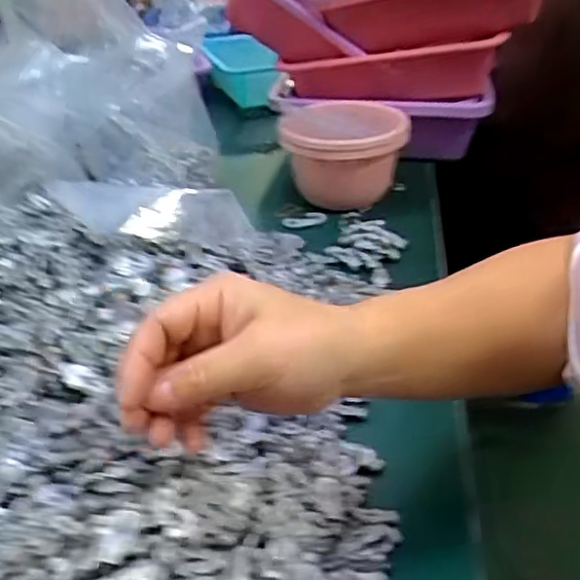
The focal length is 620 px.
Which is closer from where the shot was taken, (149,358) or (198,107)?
(149,358)

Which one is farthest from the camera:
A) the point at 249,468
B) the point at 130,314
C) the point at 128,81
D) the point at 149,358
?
the point at 128,81

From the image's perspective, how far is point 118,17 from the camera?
32.78 inches

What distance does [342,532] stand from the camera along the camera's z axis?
1.193ft

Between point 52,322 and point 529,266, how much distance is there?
0.313 meters

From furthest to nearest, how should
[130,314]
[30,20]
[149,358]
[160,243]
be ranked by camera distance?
[30,20] > [160,243] > [130,314] > [149,358]

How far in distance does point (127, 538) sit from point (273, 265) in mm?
330

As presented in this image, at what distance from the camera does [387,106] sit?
730 millimetres

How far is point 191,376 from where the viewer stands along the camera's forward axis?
277mm

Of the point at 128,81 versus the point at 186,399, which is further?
the point at 128,81

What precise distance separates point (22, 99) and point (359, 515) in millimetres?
494

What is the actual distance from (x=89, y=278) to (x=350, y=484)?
252 millimetres

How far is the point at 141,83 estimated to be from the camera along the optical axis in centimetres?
75.2

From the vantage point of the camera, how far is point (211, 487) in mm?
336

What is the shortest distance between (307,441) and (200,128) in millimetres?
537

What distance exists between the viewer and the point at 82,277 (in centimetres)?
48.6

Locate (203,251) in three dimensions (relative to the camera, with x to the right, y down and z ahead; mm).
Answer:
(-74, -33, 532)

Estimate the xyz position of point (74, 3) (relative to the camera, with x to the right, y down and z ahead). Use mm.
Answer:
(-265, -353, 765)

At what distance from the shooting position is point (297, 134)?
0.669m

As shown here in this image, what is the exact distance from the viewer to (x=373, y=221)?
2.126 ft

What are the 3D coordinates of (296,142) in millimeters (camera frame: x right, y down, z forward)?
(7, -159, 670)

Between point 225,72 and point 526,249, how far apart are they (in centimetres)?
69.2

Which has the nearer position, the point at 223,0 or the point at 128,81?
the point at 128,81
